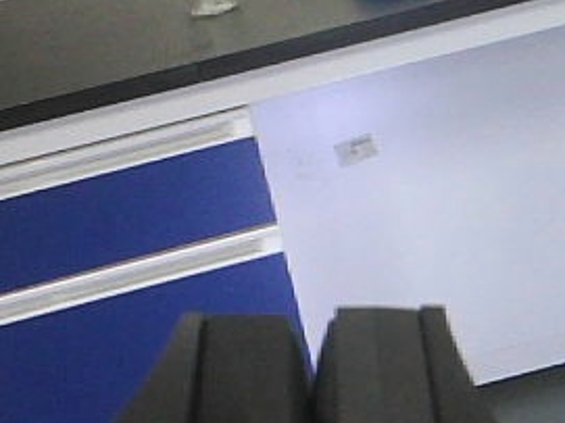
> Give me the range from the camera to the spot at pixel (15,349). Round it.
1.2 meters, roughly.
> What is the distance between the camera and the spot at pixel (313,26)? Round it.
The depth is 1.1 meters.
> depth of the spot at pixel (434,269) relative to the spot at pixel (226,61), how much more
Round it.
0.5 meters.
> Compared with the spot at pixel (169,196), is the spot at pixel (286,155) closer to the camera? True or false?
false
